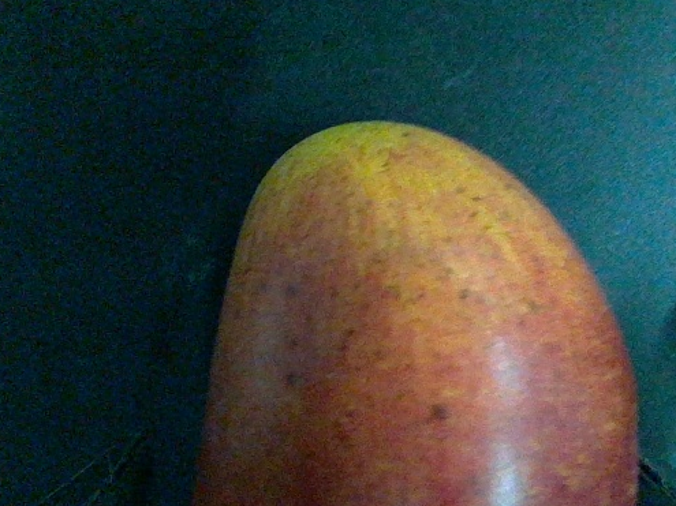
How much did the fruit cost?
Can't tell from the photo.
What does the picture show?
A close-up of a shiny red and yellow fruit with dark specks, against a dark blue-green background.
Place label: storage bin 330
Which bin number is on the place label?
Bin 330
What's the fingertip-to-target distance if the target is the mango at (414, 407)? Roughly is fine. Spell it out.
Four centimetres
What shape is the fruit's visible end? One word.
Rounded
